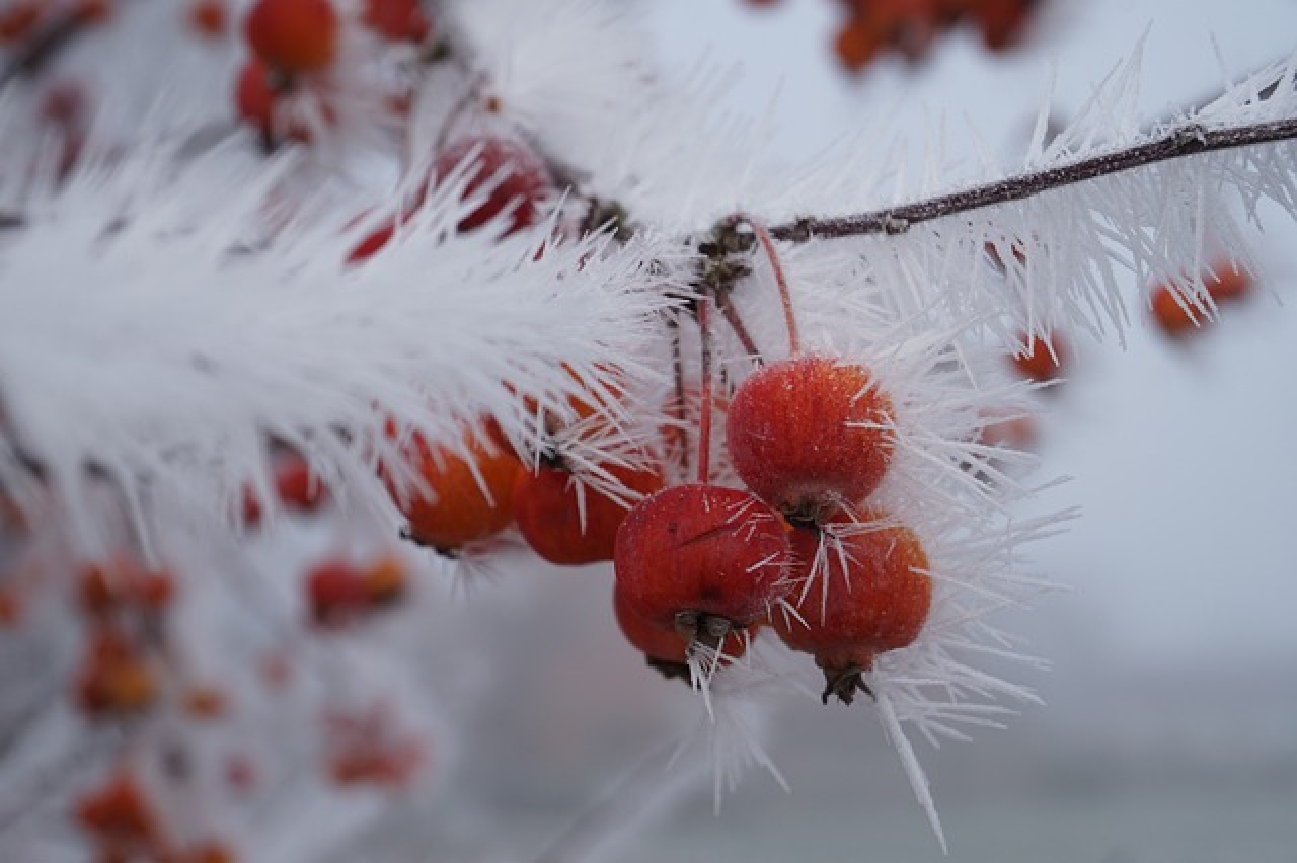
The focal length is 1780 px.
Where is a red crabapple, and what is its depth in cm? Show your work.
Pixel: (856, 596)
Opposite edges: (825, 699), (882, 513)
Size in the image = √((882 − 825)² + (699 − 513)²) = 195 px
Real size ≈ 1.9 cm
Depth = focal length × real size ÷ size in the image = 1780 × 1.9 ÷ 195 = 17.3 cm
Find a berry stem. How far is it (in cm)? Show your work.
Pixel: (704, 389)
Opposite edges: (704, 483), (706, 294)
Size in the image = √((706 − 704)² + (483 − 294)²) = 189 px
Real size ≈ 1.9 cm
Depth = focal length × real size ÷ size in the image = 1780 × 1.9 ÷ 189 = 17.9 cm
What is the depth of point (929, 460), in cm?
18.1
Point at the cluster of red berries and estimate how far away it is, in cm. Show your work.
Pixel: (781, 533)
Opposite edges: (675, 663), (886, 396)
Size in the image = √((886 − 675)² + (663 − 396)²) = 340 px
Real size ≈ 3.3 cm
Depth = focal length × real size ÷ size in the image = 1780 × 3.3 ÷ 340 = 17.3 cm
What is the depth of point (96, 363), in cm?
15.2
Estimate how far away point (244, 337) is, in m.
0.159
